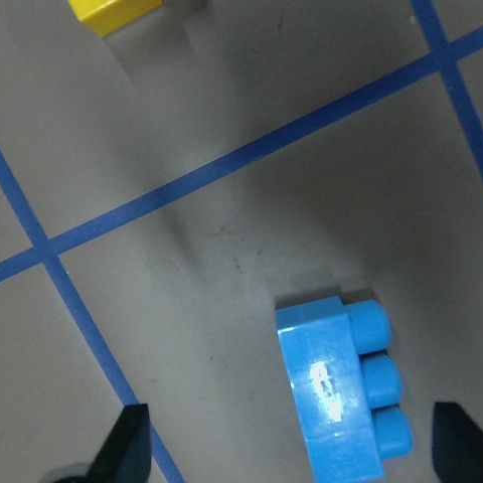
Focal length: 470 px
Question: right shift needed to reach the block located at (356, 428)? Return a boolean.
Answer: True

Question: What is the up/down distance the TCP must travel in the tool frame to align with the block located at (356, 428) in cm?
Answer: Down: 5 centimeters.

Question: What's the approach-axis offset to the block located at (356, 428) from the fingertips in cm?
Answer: 8 centimeters.

